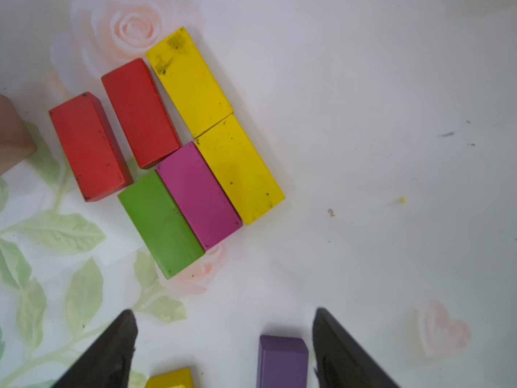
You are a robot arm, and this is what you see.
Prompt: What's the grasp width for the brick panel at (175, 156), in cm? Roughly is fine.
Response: Approximately 3 cm.

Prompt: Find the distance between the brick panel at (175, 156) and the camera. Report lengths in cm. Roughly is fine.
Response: The brick panel at (175, 156) sits about 15 cm away.

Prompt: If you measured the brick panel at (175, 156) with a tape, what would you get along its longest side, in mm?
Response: I make the brick panel at (175, 156) about 59 mm.

